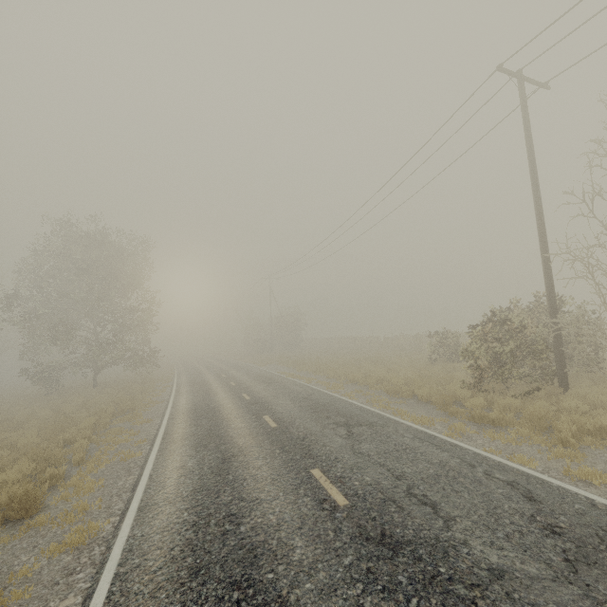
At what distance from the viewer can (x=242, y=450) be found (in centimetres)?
823

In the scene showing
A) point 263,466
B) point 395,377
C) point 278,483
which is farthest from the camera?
point 395,377

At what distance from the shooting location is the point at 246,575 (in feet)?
13.0

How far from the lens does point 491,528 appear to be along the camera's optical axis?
4.28 metres

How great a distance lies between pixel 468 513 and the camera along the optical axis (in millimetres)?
4652

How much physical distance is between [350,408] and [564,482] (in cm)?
657

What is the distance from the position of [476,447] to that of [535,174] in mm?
10145

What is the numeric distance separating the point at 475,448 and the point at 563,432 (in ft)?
6.60

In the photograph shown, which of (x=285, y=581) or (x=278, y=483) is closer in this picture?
(x=285, y=581)

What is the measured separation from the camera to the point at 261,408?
1248cm

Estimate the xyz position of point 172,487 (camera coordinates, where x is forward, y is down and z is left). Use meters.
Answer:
(6.68, 4.06, 2.89)

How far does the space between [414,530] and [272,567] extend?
2.06 meters

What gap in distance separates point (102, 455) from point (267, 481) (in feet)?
22.5

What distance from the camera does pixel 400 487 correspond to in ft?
18.3

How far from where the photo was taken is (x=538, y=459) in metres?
6.53

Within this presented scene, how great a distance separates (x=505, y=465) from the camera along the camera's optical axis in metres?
6.12

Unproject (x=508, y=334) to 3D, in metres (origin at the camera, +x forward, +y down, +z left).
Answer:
(11.66, 1.18, -7.89)

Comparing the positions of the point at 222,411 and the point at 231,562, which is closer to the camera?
the point at 231,562

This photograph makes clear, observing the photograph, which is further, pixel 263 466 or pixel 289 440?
pixel 289 440

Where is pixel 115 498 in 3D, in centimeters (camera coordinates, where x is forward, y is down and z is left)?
(689, 443, 427)

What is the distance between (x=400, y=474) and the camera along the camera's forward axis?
19.7 feet

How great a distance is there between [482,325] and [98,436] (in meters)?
15.8

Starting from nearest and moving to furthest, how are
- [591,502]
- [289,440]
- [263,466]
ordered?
1. [591,502]
2. [263,466]
3. [289,440]
